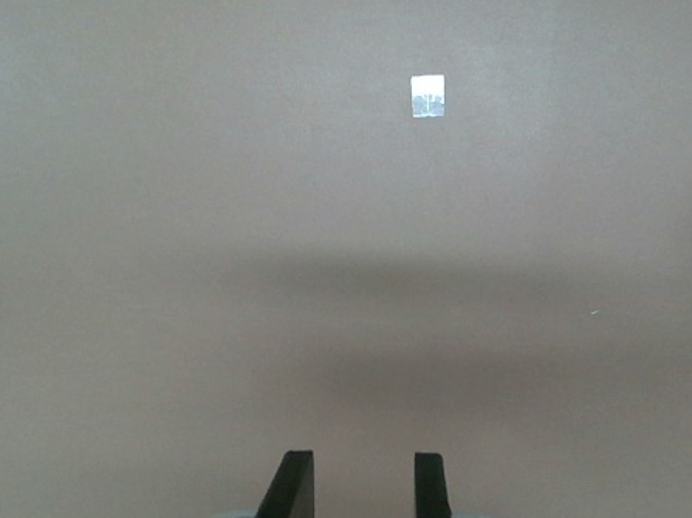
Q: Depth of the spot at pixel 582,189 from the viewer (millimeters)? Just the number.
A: 439
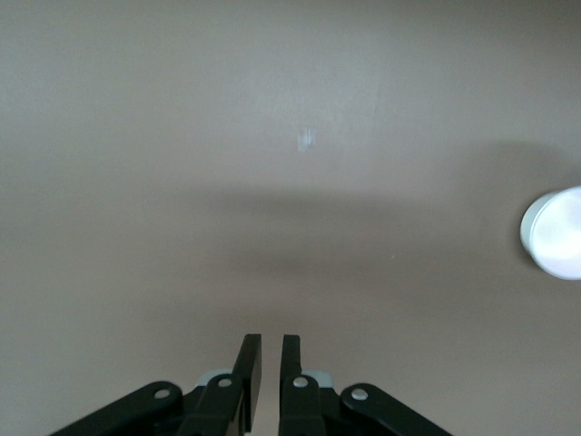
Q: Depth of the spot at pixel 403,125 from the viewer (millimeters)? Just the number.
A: 474
